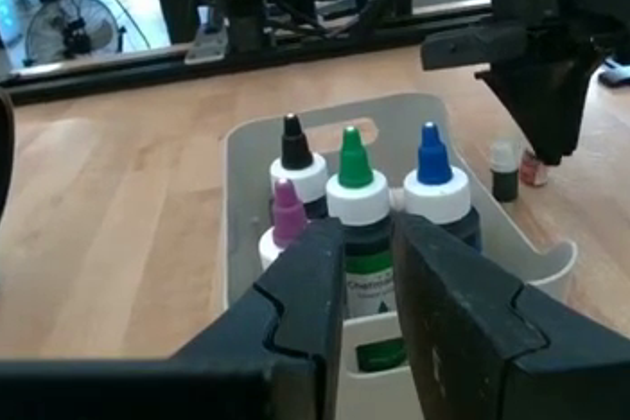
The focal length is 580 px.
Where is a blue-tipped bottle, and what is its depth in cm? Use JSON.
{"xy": [437, 185], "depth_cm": 24.3}
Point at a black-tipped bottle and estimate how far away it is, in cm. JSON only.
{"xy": [300, 166], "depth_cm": 26.9}
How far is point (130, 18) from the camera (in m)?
3.281
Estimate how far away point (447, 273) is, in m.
0.079
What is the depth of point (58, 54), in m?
3.348
